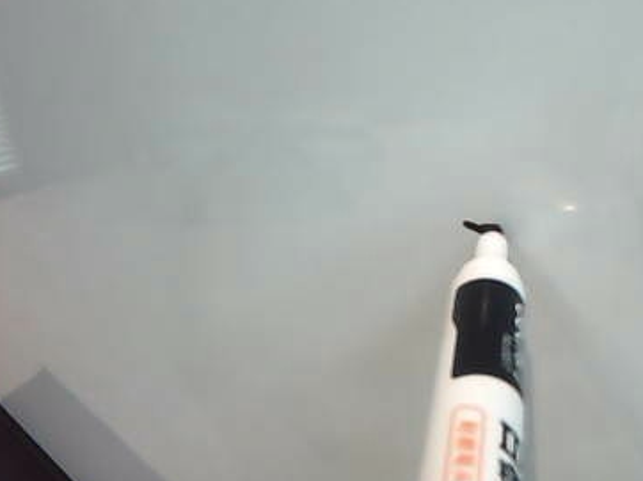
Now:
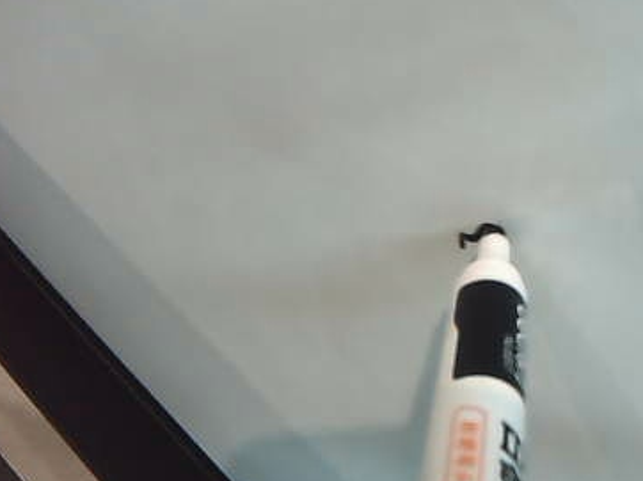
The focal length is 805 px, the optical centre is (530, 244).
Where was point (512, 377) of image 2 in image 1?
on the gripper
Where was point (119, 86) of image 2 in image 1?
[201, 410]
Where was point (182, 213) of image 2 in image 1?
out of view
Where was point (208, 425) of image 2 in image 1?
out of view
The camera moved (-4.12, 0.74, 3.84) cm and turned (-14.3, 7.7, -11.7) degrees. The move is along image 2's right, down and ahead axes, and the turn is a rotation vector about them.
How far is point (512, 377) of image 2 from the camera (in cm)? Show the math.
Match in image 1: it moves with the camera, so can't triangulate
Depth ≈ 12.5 cm
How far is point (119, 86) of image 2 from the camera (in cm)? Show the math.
Match in image 1: (201, 410)
Lens distortion: small
Corrected for the turn = (201, 410) rotated by (14.3, -7.7, 11.7) degrees = (63, 127)
Shift in x = 63 − 119 = -56 px
Pixels from centre = 63 − 530 = -467 px
Depth = (focal length × move right − pixels from centre × move ahead) ÷ shift = (805 × (-4.12) − (-467) × 3.84) ÷ (-56) = (-3316.6 − (-1793.28)) ÷ (-56) = -1523.32 ÷ (-56) = 27.2 cm
